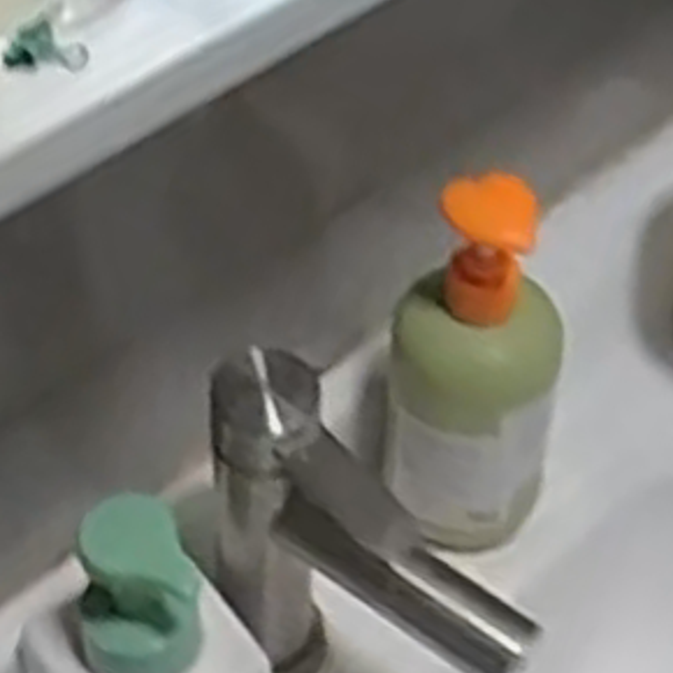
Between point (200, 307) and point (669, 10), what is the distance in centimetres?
33.8

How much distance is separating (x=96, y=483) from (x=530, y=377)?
0.198 metres

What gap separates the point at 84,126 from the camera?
38.1 centimetres

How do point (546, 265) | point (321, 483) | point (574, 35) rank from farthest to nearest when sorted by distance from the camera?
1. point (574, 35)
2. point (546, 265)
3. point (321, 483)

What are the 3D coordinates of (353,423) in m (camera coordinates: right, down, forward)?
(0.008, 0.041, 0.720)

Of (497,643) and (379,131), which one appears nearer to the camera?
(497,643)

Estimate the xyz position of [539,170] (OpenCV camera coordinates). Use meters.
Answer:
(0.121, -0.099, 0.898)

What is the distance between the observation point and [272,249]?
726 millimetres

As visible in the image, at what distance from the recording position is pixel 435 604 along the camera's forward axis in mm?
564

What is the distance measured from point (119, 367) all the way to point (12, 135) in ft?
1.065

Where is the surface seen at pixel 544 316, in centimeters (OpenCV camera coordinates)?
(8.7, -0.9, 63.9)

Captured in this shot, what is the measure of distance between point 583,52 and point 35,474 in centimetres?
41.9

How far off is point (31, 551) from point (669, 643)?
12.15 inches

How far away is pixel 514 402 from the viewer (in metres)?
0.637

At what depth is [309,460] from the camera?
55.0cm

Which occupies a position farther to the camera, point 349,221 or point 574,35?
point 574,35

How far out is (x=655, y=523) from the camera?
2.436 feet

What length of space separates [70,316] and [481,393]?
19.0 centimetres

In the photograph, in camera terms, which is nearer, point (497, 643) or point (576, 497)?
point (497, 643)

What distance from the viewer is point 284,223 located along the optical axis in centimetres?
72.9

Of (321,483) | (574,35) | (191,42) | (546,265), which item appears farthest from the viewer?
(574,35)

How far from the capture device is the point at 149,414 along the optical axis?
693mm

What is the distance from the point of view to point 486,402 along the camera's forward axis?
2.092ft
